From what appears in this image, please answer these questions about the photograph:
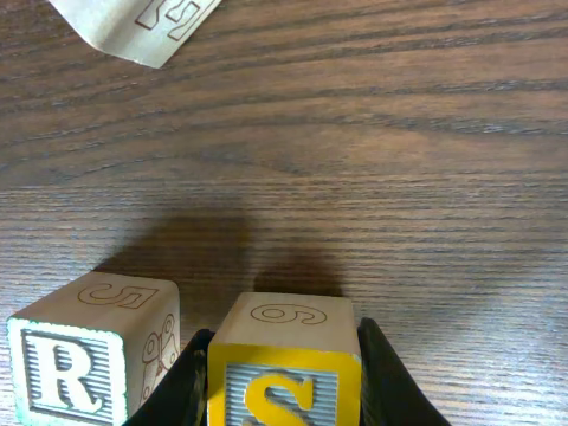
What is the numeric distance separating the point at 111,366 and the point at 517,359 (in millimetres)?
103

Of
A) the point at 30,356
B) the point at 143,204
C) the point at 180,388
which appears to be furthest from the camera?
the point at 143,204

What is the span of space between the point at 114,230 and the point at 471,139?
101 millimetres

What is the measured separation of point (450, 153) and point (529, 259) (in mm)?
34

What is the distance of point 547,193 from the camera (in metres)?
0.094

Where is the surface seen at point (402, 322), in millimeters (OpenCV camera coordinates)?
(33, 30, 106)

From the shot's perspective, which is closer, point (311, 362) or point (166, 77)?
point (311, 362)

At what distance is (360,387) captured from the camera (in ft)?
0.249

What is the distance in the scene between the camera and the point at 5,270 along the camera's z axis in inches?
4.85

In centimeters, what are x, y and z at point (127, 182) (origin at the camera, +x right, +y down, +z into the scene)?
(-4.6, -0.9, 11.1)

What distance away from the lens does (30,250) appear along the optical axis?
120 millimetres

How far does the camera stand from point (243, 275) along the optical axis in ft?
0.362

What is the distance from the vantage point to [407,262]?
0.103 m

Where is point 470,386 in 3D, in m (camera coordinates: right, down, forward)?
(0.052, 0.048, 0.107)

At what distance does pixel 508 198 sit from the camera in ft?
0.314

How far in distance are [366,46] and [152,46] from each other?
2.01 inches

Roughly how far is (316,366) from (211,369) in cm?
2.1

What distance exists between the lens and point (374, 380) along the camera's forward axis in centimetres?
7.3

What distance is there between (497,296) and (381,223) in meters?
0.036

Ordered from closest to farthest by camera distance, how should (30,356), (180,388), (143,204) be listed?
(180,388), (30,356), (143,204)

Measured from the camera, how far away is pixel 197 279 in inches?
4.45

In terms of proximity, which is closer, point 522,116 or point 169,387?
point 169,387
